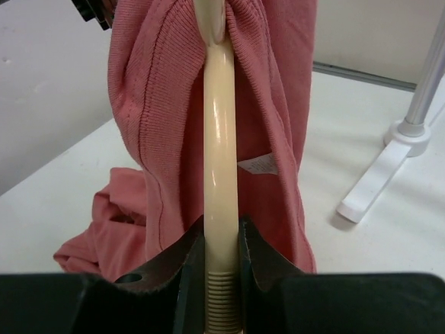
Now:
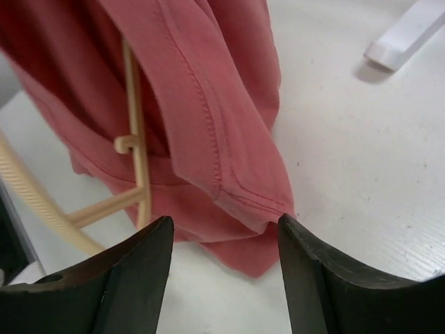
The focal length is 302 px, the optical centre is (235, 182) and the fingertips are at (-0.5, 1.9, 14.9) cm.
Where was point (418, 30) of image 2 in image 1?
[371, 195]
